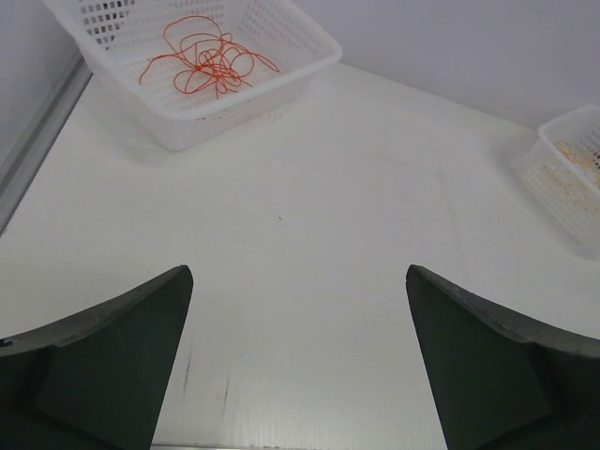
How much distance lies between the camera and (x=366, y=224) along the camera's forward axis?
1.782ft

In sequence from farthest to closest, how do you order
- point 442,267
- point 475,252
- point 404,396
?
1. point 475,252
2. point 442,267
3. point 404,396

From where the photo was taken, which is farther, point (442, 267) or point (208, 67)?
point (208, 67)

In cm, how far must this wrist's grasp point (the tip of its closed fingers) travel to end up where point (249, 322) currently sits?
28.0

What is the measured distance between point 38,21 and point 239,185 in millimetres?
338

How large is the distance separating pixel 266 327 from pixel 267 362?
0.125ft

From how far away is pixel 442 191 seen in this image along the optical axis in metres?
0.639

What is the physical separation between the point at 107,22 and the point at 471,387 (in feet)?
2.112

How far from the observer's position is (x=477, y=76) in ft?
2.543

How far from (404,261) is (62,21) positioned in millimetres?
529

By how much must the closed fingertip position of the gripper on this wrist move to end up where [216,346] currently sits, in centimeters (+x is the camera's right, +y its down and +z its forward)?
(-7.9, 10.1, 24.1)

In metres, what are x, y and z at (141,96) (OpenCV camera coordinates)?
(-0.165, -0.154, 0.400)

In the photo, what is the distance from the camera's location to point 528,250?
2.068 ft

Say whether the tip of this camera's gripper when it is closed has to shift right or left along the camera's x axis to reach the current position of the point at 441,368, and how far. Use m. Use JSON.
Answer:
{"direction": "right", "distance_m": 0.048}

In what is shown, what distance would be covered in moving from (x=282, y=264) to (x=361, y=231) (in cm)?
14.0

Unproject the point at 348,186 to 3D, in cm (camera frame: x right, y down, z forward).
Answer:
(8.9, -7.8, 57.3)

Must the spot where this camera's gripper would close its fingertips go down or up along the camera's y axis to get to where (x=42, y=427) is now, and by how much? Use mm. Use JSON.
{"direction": "down", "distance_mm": 18}

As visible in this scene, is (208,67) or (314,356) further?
(208,67)

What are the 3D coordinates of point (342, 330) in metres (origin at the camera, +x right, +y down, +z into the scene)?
(0.062, 0.115, 0.443)

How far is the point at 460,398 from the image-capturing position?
0.323ft

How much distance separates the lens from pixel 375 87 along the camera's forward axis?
749 mm

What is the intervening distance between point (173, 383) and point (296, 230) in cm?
24.0

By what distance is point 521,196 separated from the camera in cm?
71.2

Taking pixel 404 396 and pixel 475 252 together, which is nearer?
pixel 404 396

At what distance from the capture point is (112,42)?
0.552 metres

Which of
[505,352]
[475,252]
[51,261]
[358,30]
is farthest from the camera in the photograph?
[358,30]

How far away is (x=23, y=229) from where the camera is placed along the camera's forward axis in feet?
1.292
